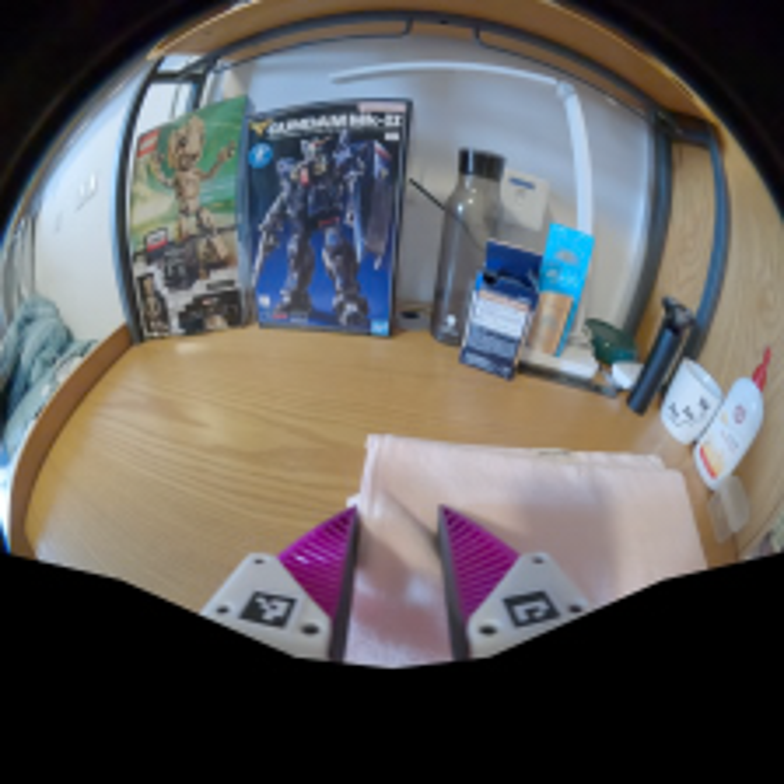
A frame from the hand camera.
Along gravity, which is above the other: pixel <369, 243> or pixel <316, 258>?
pixel <369, 243>
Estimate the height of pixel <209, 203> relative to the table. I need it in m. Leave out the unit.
0.192
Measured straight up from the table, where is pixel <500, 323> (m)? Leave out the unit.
0.068
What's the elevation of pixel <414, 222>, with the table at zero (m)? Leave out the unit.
0.136
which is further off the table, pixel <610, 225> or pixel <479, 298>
pixel <610, 225>
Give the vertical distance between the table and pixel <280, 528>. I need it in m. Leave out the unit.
0.000
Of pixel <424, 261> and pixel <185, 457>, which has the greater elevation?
pixel <424, 261>
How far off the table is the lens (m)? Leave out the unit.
0.198
